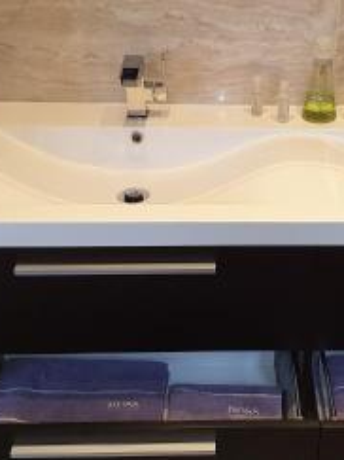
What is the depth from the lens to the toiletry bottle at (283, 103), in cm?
137.7
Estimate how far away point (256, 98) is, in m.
1.39
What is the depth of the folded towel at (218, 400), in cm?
127.7
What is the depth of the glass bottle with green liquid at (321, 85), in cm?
138.2
